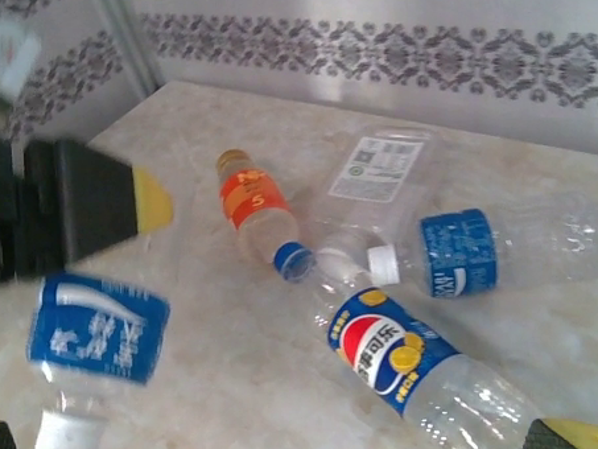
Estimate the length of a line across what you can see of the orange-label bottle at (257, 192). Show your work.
True span ≈ 5.2 cm
Edge pixels: (223, 206), (276, 185)
Apparent span = √((276 − 223)² + (206 − 185)²) = 57 px
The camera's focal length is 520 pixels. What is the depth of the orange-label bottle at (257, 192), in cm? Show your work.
Depth = focal length × true span ÷ apparent span = 520 × 5.2 ÷ 57 = 47.4 cm
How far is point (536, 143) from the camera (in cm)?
52.7
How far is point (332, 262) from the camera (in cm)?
41.4
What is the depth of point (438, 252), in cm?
37.0
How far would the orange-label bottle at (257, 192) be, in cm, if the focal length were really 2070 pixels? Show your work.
Depth = focal length × true span ÷ apparent span = 2070 × 5.2 ÷ 57 = 188.8 cm
